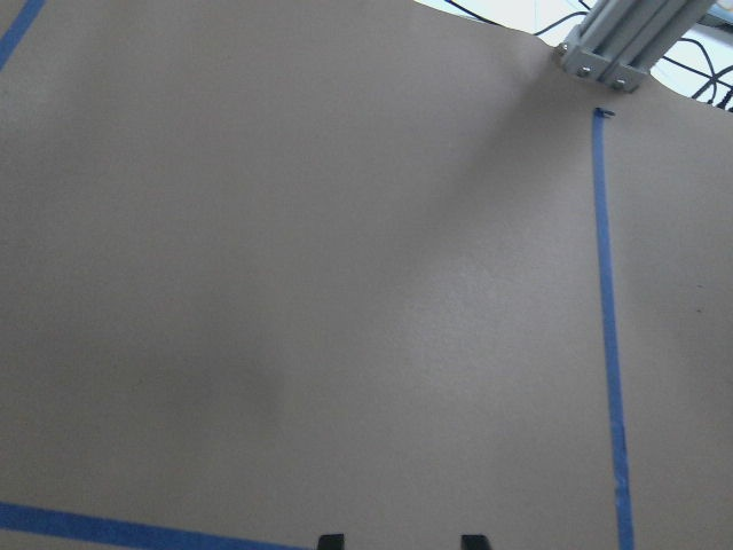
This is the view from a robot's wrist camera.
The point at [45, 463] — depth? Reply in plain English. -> The point at [45, 463] appears at a camera distance of 23.3cm.
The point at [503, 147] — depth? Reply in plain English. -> The point at [503, 147] appears at a camera distance of 38.4cm.
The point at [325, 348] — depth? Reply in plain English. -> The point at [325, 348] appears at a camera distance of 28.7cm.
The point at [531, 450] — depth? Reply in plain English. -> The point at [531, 450] appears at a camera distance of 29.3cm.
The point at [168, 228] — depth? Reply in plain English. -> The point at [168, 228] appears at a camera distance of 29.3cm.
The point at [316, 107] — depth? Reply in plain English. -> The point at [316, 107] appears at a camera distance of 35.5cm.
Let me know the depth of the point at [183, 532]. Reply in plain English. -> The point at [183, 532] is at a depth of 23.6cm.
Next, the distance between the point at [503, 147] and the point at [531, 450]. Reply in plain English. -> The Euclidean distance from the point at [503, 147] to the point at [531, 450] measures 21.0cm.
